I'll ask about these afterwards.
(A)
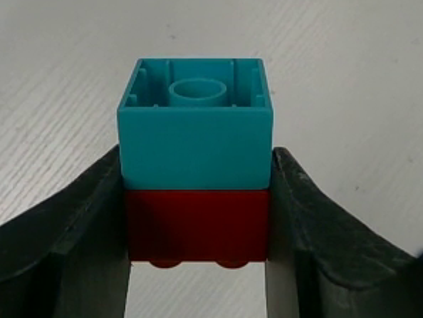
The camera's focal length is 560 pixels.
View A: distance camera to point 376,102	32.6 cm
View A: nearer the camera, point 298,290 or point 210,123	point 298,290
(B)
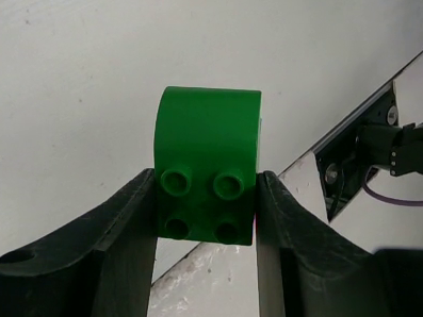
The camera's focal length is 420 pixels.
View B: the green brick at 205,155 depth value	12.7 cm
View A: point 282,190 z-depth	11.2 cm
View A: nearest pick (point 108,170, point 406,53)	point 108,170
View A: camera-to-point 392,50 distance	32.9 cm
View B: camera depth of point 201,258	44.3 cm
